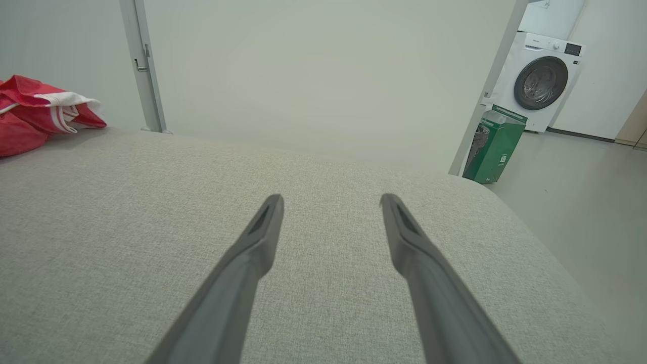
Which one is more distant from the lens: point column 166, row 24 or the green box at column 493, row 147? It would be the green box at column 493, row 147.
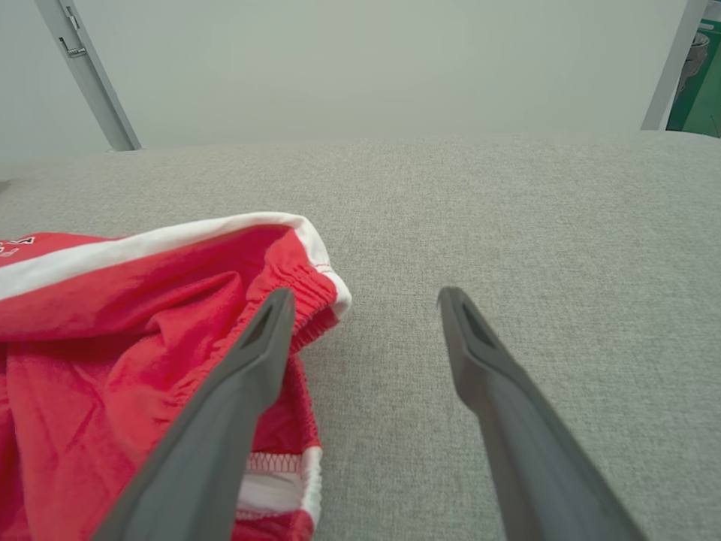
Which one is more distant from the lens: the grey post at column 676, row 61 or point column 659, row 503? It would be the grey post at column 676, row 61.
